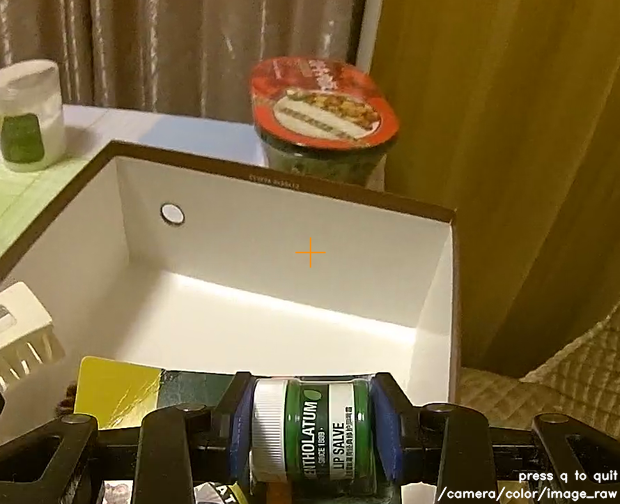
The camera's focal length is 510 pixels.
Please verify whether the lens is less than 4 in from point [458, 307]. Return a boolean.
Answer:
false
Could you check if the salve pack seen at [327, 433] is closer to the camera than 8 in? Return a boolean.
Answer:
true
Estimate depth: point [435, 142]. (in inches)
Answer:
24.7
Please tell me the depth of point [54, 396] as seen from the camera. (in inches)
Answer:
12.1
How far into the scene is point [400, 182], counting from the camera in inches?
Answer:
26.4
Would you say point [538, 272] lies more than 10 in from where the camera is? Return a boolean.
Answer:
true
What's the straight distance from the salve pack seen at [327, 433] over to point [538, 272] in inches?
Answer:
28.0
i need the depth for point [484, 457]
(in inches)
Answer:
3.0
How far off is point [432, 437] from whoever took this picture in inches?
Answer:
3.8
